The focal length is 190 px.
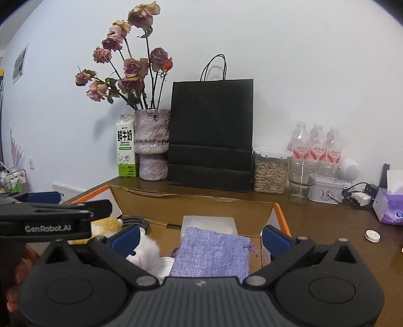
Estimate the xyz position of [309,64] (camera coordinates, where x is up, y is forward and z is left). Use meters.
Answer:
(0.399, 0.468, -0.365)

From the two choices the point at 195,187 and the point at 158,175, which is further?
the point at 158,175

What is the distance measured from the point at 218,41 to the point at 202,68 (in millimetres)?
121

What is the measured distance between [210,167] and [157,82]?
359 mm

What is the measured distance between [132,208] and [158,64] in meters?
0.40

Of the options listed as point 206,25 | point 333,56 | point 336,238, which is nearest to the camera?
point 336,238

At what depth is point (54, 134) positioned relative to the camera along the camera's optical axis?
2.886 feet

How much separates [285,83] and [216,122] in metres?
0.28

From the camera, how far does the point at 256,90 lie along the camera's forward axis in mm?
555

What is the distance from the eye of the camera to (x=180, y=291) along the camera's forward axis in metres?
0.05

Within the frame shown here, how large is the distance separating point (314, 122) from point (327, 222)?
354mm

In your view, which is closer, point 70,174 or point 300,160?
point 300,160

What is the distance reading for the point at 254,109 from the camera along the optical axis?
57.7 centimetres

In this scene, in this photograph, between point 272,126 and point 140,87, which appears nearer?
point 140,87

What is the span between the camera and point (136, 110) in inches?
22.93

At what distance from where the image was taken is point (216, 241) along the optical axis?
0.790 feet

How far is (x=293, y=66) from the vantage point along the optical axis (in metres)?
0.49

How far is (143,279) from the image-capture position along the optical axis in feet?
0.18

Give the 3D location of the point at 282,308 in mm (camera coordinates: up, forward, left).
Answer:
(-36, 41, -23)

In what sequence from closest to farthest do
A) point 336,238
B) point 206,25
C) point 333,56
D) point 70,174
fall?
point 336,238, point 333,56, point 206,25, point 70,174

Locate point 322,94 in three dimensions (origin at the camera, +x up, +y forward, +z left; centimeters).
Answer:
(29.9, 48.8, -40.9)

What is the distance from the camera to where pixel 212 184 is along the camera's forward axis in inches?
22.17

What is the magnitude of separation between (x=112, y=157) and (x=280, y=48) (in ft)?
2.69
